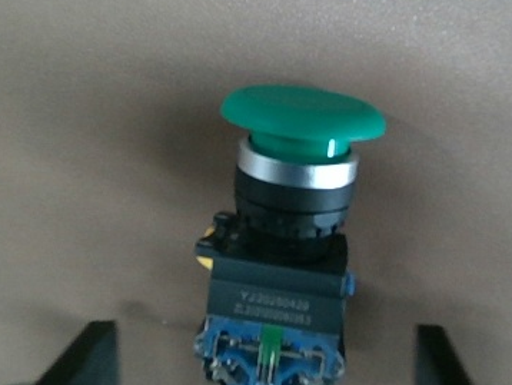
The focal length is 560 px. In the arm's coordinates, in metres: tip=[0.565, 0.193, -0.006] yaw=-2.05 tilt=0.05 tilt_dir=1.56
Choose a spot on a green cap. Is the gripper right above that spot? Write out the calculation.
Green cap: at (296, 123)
Going straight down, the gripper lands at: (271, 342)
Offset right in the picture ≈ 0.010 m
Offset up in the picture ≈ 0.068 m
Picture right, in the arm's axes = (cos(yaw), sin(yaw)) = (cos(-2.05), sin(-2.05)) = (-0.461, -0.887)
Picture up, in the arm's axes = (-sin(yaw), cos(yaw)) = (0.887, -0.461)
Move = offset right × picture right + offset up × picture up = 0.010 × (-0.461, -0.887) + 0.068 × (0.887, -0.461) = (0.056, -0.040) m
Target = tip + move = (0.565, 0.193) + (0.056, -0.040) = (0.621, 0.153) m
Length of the move = √(0.056² + (-0.040)²) = 0.069 m
Lined up (within 0.02 m)? 0.069 ≥ 0.02, so no
